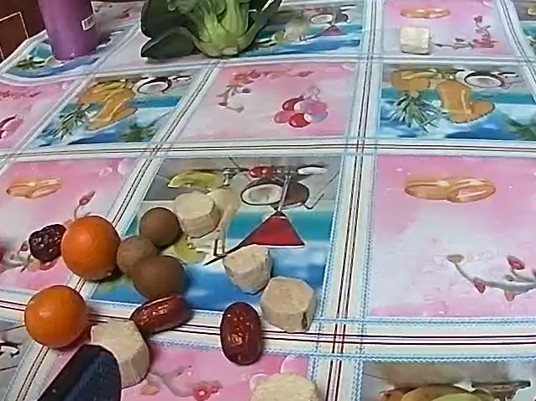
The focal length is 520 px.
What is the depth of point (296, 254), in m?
0.267
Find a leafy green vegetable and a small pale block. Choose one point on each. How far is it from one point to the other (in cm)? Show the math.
Leafy green vegetable: pixel (212, 15), depth ≈ 44.4 cm
Small pale block: pixel (287, 299), depth ≈ 22.6 cm
Difference in the image plane ≈ 23.0 cm
Depth difference = 44.4 - 22.6 = 21.8 cm
Total distance = sqrt(difference in the image plane^2 + depth difference^2) = sqrt(23.0^2 + 21.8^2) = 31.7 cm
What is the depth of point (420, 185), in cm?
30.3
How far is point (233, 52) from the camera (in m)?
0.473
